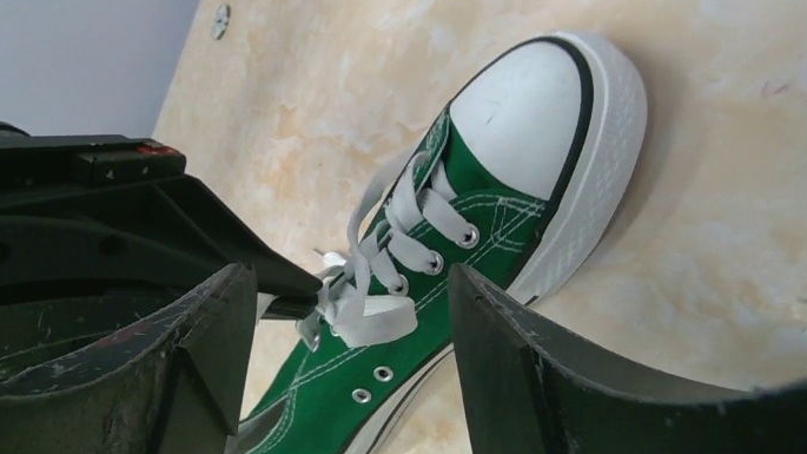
Operator: is the white toe cap more right than the gripper fingers
Robot: Yes.
Operator: is the shoe more right than the gripper fingers
Robot: Yes.
Operator: Approach-axis distance from fingertips to the shoe, please. Report lengths in centimetres.
Robot: 4.2cm.
Operator: How deep is the white toe cap relative to the fingertips, in the gripper's pointing direction in centimetres?
Robot: 6.5cm.
